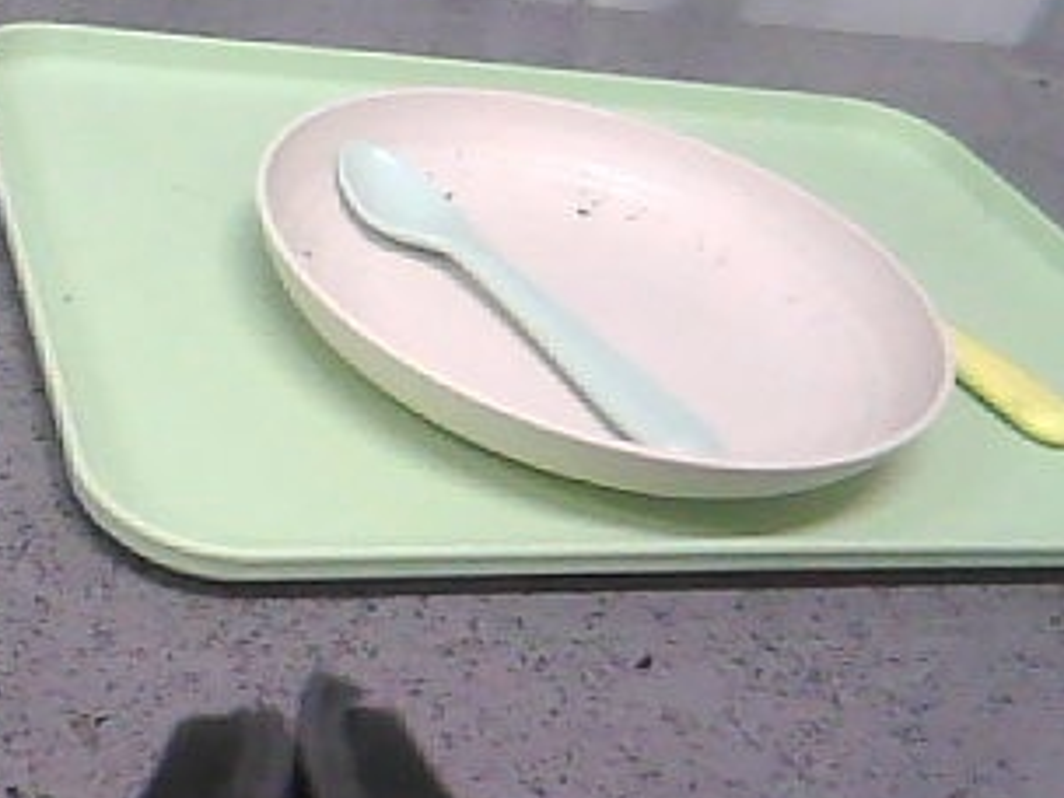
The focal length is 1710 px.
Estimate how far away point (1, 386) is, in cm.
42.0
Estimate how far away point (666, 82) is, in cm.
64.5
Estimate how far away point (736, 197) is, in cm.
54.6
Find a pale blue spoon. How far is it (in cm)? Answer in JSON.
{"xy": [379, 187], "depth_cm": 51.7}
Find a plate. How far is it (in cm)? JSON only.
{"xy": [778, 320], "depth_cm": 51.6}
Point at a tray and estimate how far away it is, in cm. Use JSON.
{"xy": [232, 453], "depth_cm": 41.5}
